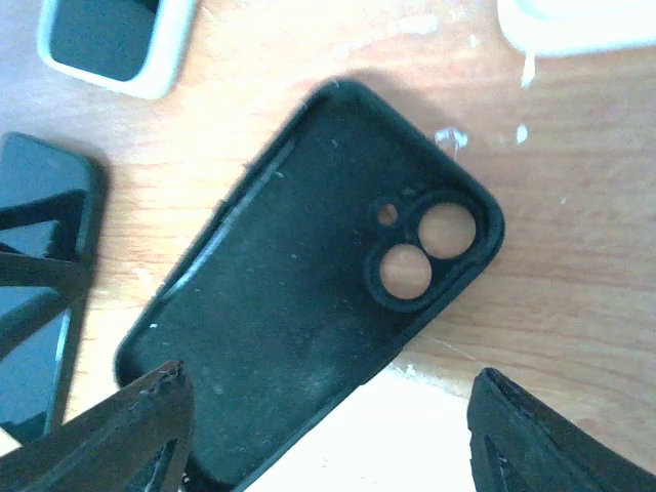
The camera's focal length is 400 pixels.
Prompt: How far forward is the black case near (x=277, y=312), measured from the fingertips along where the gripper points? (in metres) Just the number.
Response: 0.045

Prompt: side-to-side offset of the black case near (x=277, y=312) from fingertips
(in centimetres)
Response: left 2.0

